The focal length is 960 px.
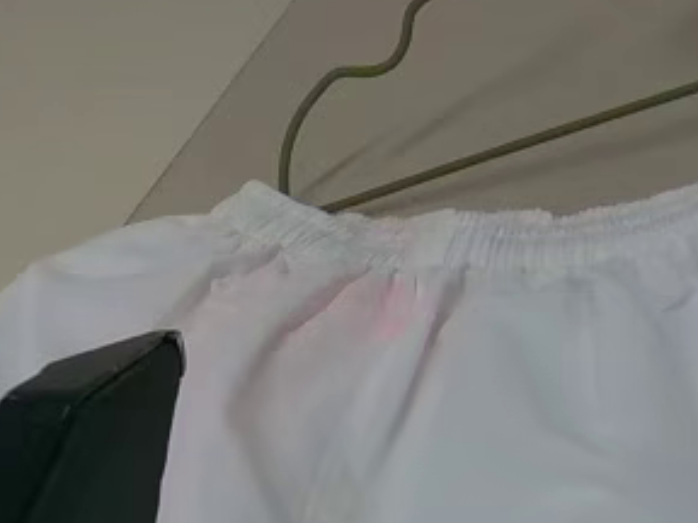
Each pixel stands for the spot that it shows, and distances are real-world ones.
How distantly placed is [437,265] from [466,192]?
0.066 m

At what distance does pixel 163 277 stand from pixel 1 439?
0.273 metres

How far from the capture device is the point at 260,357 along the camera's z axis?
29.5cm

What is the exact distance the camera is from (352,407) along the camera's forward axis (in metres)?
0.273

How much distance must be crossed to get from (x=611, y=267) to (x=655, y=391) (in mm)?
54

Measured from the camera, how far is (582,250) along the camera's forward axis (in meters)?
0.301

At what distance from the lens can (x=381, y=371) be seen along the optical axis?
0.282 meters

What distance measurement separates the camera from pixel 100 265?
1.177 ft

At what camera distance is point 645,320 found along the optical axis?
265 millimetres

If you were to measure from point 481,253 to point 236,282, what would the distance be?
0.281 ft

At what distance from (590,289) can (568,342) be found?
23 mm

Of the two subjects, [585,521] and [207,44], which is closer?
[585,521]

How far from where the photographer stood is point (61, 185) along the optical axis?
0.485 metres

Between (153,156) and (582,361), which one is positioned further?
(153,156)

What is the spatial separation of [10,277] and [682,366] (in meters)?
0.298

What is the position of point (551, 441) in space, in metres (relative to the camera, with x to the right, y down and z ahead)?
(0.052, 0.047, 0.243)

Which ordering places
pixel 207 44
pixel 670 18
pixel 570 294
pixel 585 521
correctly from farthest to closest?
pixel 207 44 → pixel 670 18 → pixel 570 294 → pixel 585 521

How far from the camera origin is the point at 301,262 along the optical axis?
335 mm

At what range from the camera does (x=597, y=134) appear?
14.75 inches

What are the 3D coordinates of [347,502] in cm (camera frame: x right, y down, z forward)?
(-0.1, 6.3, 24.8)

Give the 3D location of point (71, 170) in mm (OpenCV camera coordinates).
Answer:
(-140, -45, 495)

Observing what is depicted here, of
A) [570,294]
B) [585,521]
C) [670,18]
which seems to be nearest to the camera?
[585,521]

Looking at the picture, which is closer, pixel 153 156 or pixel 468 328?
pixel 468 328
